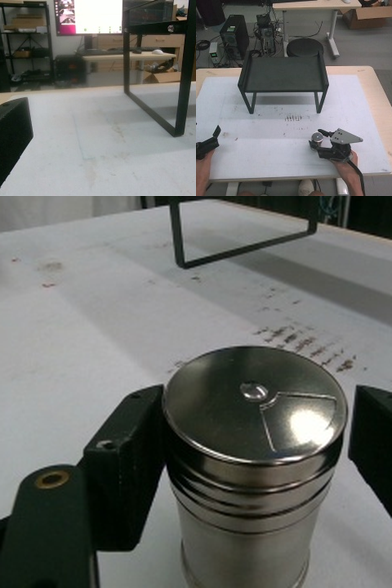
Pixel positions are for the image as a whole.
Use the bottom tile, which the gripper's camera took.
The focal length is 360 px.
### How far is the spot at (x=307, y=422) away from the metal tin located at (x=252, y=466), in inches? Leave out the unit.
0.5

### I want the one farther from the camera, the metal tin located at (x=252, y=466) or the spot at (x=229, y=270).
spot at (x=229, y=270)

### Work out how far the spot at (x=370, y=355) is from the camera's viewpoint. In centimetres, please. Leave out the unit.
22.4

